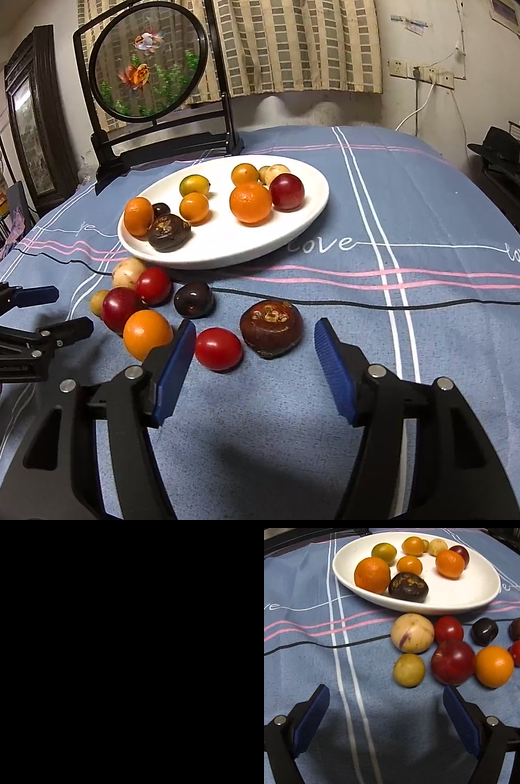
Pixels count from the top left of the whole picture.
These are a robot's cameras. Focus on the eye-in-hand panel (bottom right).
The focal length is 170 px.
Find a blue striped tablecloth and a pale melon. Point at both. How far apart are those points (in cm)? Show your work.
Blue striped tablecloth: at (275, 658), depth: about 15.5 cm
Pale melon: at (411, 636), depth: about 14.6 cm
Offset in the image plane: about 14.4 cm
Depth offset = 15.5 - 14.6 = 0.9 cm
Total distance = sqrt(offset in the image plane^2 + depth offset^2) = sqrt(14.4^2 + 0.9^2) = 14.4 cm
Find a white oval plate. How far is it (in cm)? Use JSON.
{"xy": [468, 597], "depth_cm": 21.0}
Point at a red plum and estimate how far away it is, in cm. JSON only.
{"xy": [453, 662], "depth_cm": 12.3}
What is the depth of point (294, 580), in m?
0.249
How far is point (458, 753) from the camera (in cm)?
10.2
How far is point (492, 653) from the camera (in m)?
0.126
